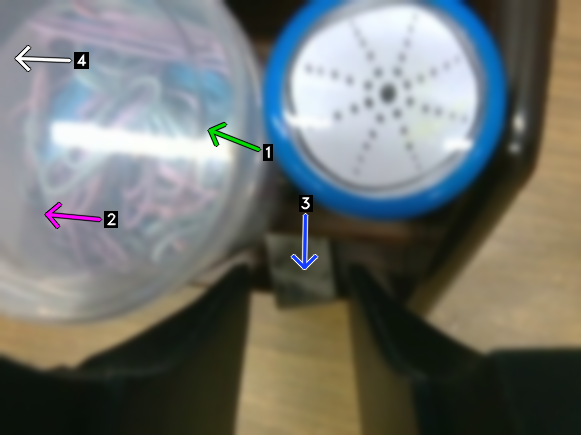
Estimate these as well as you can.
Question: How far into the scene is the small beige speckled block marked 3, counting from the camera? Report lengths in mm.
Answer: 151mm

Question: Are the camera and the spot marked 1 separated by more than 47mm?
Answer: yes

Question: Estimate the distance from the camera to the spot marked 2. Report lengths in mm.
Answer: 76mm

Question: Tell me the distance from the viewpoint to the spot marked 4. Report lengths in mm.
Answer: 75mm

